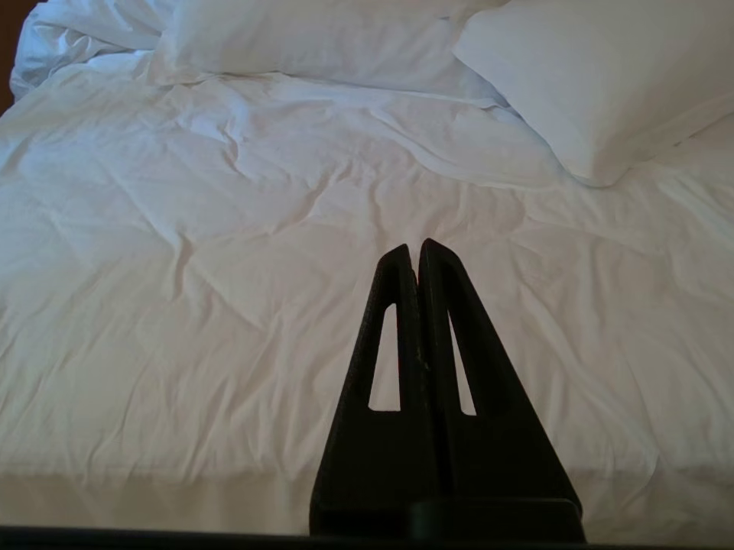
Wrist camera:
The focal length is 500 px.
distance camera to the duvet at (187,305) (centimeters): 57.5
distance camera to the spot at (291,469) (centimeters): 45.9
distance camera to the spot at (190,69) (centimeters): 106.7
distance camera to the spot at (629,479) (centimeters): 43.5
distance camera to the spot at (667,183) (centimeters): 71.7
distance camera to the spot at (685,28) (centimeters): 76.5
